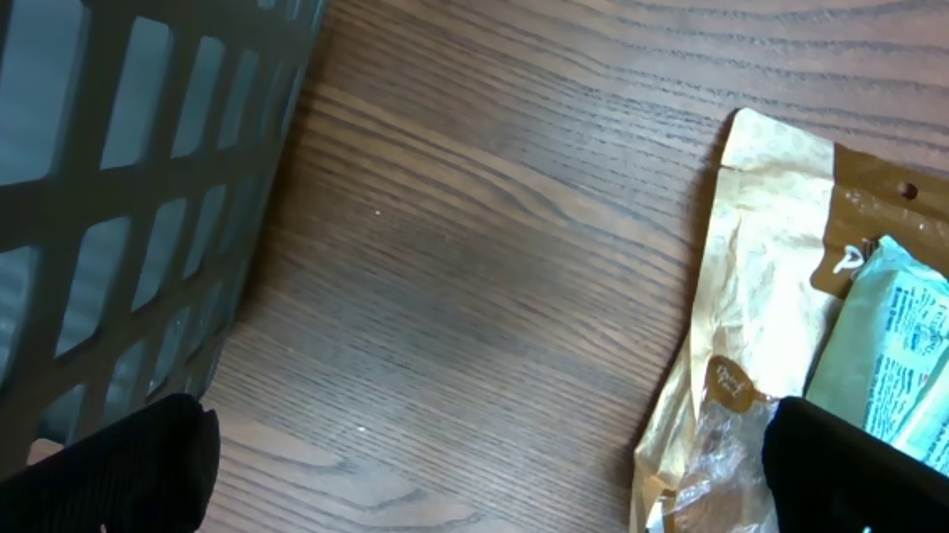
> Is the teal packet less than 11 inches away from the gripper tips or not? Write 1 for yes and 0 for no.
1
